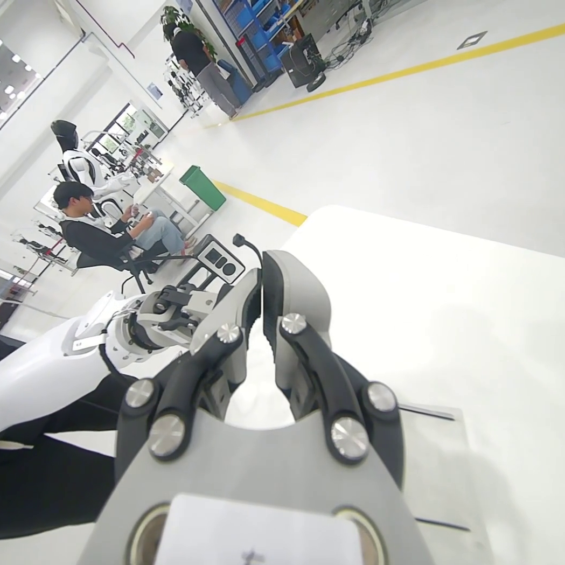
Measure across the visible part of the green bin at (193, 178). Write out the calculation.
True span ~ 49.8 cm
Opposite edges: (186, 171), (222, 203)
Span in the image = sqrt((222 - 186)**2 + (203 - 171)**2) = 48 px
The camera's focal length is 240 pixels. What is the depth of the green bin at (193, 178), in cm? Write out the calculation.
Depth = focal length * true span / span in the image = 240 * 49.8 / 48 = 249.0 cm
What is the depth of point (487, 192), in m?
1.029
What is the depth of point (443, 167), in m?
1.227
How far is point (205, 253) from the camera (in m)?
0.300
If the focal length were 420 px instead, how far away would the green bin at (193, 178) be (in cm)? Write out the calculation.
Depth = focal length * true span / span in the image = 420 * 49.8 / 48 = 435.8 cm
